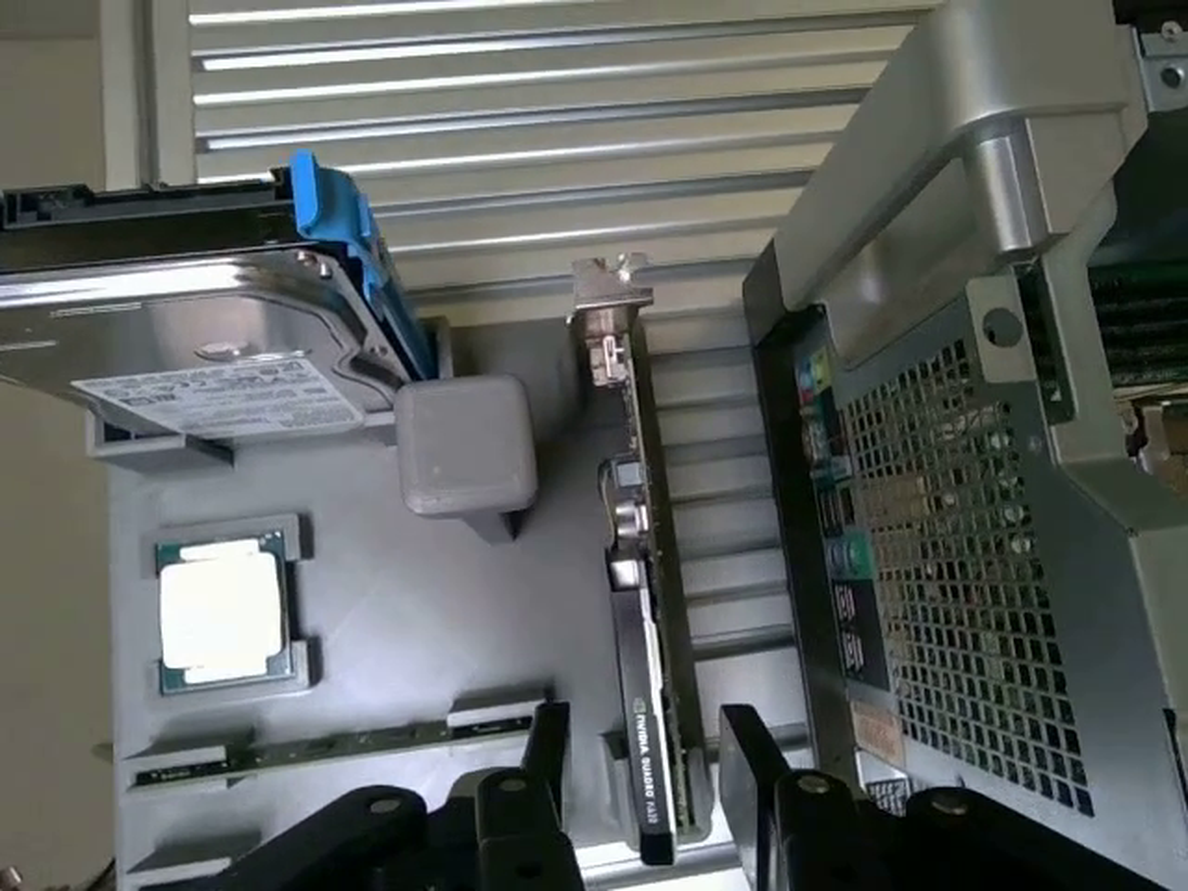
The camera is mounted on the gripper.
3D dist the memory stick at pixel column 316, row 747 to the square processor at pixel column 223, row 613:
6 cm.
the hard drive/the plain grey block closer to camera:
The plain grey block.
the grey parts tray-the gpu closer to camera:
The gpu.
